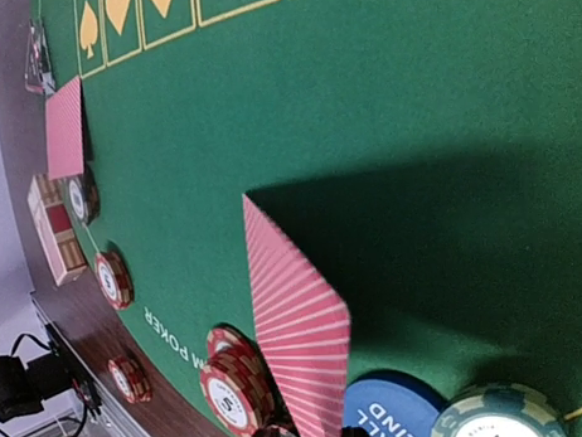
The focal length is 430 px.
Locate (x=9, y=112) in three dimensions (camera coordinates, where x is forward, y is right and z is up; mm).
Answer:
(454, -360, 135)

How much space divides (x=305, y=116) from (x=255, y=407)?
117mm

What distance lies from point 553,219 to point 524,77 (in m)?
0.031

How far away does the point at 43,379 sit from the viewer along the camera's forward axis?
0.512 meters

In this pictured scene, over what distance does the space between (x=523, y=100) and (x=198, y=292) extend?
162 millimetres

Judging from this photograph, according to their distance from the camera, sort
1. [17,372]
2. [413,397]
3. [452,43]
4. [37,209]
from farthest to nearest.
[17,372]
[37,209]
[413,397]
[452,43]

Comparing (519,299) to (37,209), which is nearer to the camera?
(519,299)

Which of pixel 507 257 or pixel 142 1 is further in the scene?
pixel 142 1

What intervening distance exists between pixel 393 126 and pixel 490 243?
0.037 m

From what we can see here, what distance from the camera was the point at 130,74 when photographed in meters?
0.190

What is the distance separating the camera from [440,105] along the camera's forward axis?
93 millimetres

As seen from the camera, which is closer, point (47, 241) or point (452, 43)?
point (452, 43)

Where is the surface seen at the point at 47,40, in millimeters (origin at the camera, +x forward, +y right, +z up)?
(276, -190, 137)

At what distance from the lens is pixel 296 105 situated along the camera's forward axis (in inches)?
4.86

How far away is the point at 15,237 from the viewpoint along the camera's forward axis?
2.139 feet

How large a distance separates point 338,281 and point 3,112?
0.577 metres

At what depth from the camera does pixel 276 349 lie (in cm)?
14.0

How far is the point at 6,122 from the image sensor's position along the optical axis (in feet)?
1.570

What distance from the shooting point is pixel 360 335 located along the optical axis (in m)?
0.131

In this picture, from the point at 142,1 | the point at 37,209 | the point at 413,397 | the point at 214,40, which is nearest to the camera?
the point at 413,397

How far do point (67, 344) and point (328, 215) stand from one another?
571mm

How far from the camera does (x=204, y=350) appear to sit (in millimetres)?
212

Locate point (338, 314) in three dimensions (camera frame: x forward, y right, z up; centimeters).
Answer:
(8.4, 0.9, -1.9)
